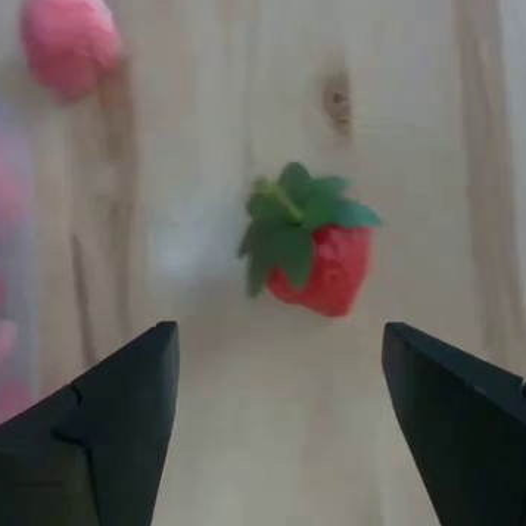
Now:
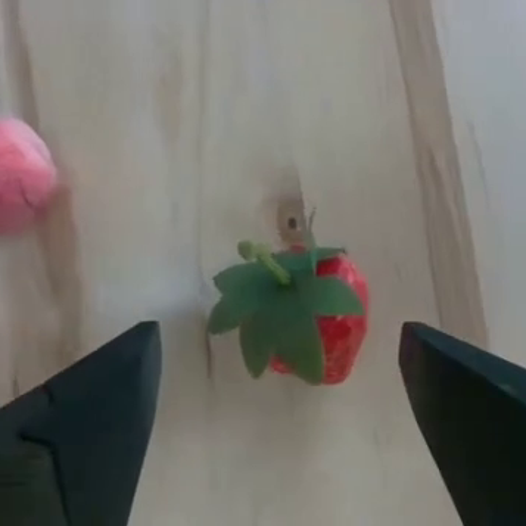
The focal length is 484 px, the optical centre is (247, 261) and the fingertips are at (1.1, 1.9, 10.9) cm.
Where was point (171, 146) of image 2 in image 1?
[229, 29]
